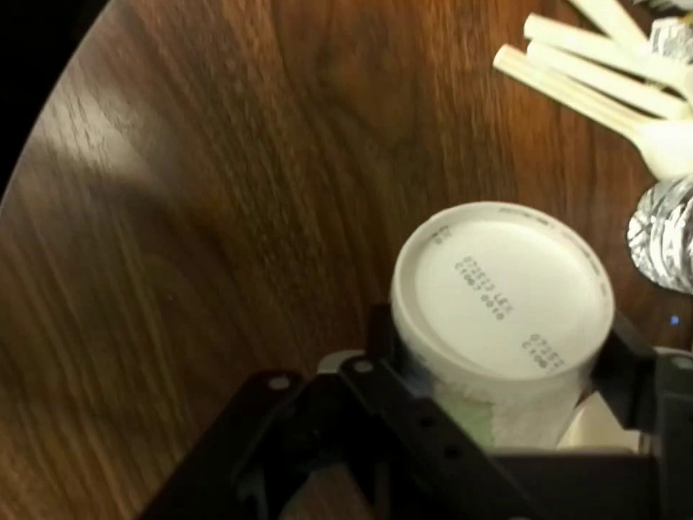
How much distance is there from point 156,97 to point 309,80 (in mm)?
62

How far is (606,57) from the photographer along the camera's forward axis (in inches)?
9.95

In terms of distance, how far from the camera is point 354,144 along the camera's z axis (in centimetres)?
24.0

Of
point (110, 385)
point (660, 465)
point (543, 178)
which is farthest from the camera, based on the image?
point (543, 178)

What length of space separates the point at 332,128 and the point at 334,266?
2.48 inches

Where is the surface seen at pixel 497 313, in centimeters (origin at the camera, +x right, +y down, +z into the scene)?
(4.0, 1.4, 13.5)

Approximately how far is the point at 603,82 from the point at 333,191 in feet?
0.48

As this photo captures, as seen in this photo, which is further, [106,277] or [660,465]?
[106,277]

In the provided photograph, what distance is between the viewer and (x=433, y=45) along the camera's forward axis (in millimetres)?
239

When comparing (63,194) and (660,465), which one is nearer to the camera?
(660,465)

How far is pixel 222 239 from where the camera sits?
0.771 ft

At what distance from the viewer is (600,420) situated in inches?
10.82

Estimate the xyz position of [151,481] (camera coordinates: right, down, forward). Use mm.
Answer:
(-89, 102, 252)

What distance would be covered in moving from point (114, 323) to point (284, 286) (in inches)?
2.82

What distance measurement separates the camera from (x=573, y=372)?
12.7 centimetres

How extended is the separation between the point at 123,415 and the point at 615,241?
0.26m

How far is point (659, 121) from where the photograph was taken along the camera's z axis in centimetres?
26.5

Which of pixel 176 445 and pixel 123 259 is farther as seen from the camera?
pixel 176 445

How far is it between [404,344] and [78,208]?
0.15 m

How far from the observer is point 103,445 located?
0.24 m

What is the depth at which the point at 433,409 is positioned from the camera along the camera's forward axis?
0.10 meters

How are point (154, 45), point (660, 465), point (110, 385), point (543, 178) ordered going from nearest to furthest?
point (660, 465) → point (154, 45) → point (110, 385) → point (543, 178)

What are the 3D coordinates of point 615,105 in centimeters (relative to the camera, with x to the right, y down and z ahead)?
(13.8, -8.0, 26.2)
